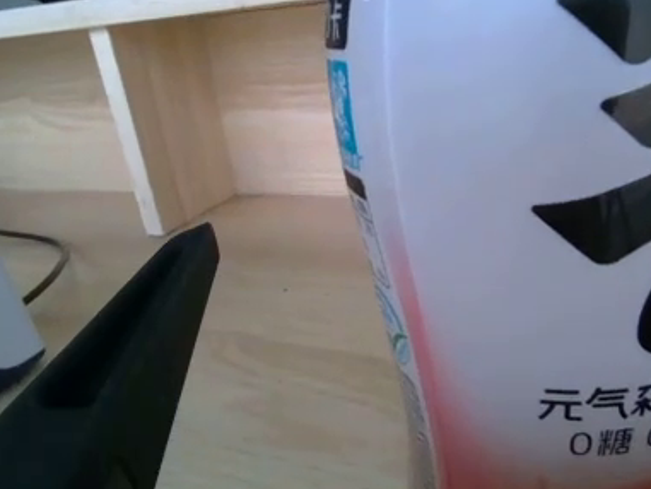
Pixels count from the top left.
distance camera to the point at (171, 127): 44.6 centimeters
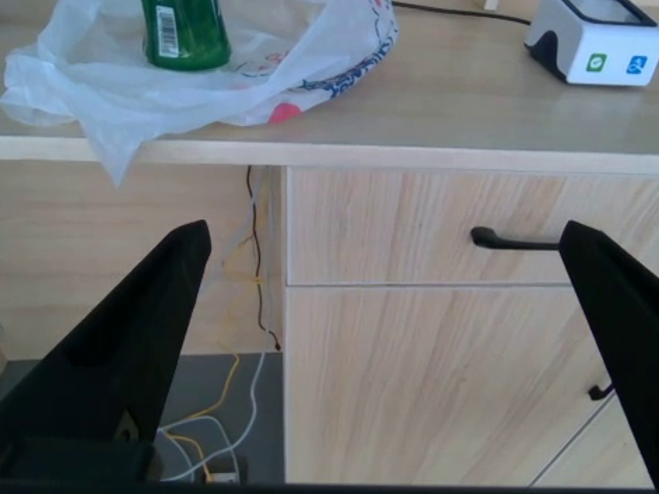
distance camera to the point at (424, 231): 38.5 centimeters
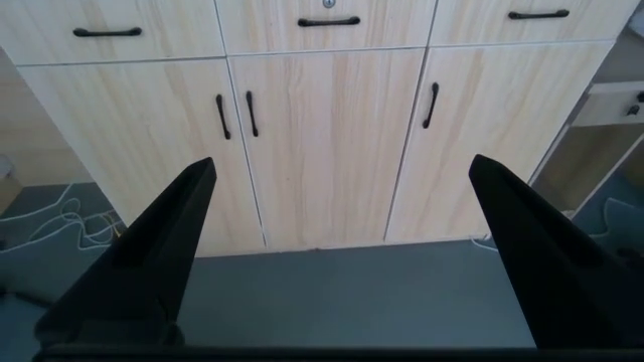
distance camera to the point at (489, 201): 10.7 centimeters
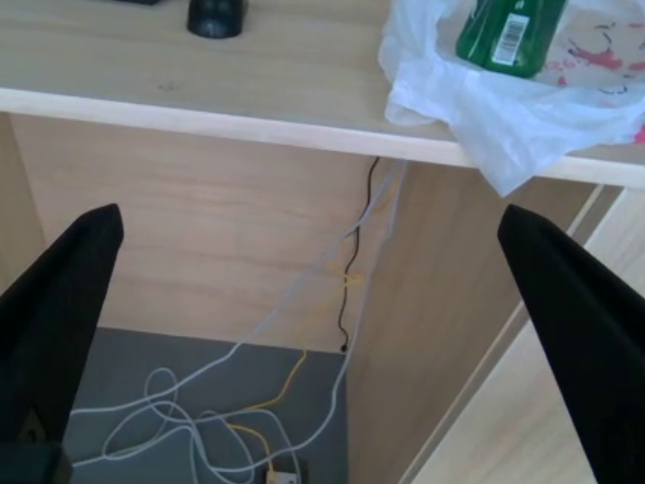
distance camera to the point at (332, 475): 105.2 centimeters
